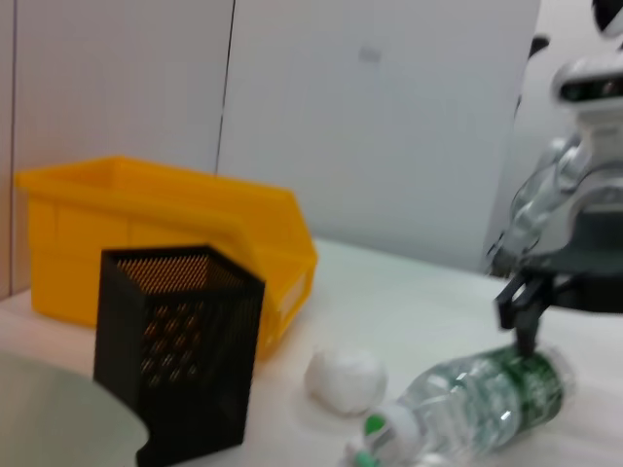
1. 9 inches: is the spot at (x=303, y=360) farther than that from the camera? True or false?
True.
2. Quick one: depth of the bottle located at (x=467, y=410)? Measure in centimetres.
That's 36.2 centimetres.
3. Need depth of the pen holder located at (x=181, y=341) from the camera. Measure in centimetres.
Around 31.7 centimetres.
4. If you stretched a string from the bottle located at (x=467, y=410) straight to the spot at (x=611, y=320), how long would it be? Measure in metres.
approx 0.422 metres
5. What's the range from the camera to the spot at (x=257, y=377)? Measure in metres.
The camera is 0.450 metres from the spot at (x=257, y=377).
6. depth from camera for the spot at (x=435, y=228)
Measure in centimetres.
Estimated at 84.7 centimetres.
